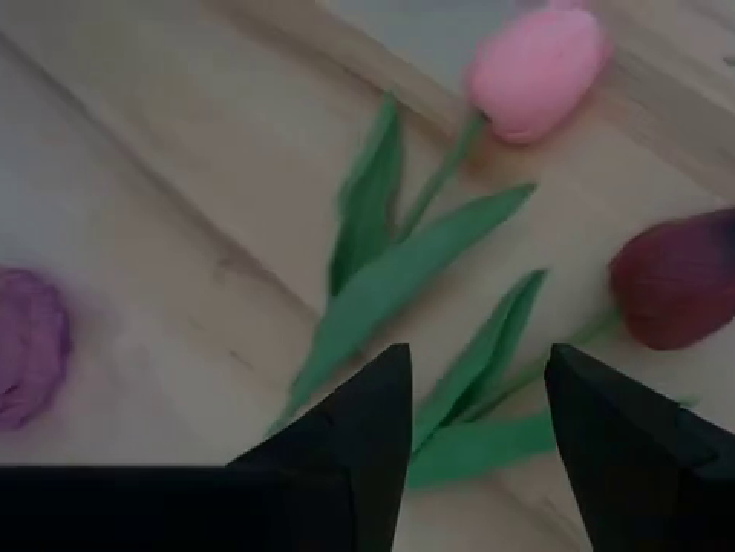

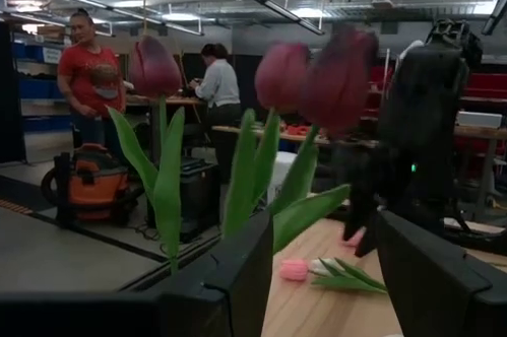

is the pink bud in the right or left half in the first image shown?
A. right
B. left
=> A. right
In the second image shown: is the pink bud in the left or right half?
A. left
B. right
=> A. left
